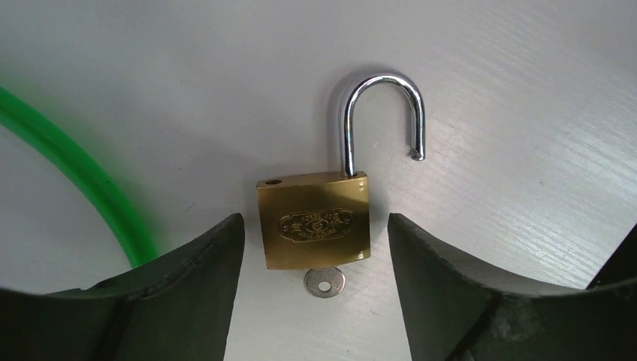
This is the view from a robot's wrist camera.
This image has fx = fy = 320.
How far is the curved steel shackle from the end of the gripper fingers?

0.070m.

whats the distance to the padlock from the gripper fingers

0.016m.

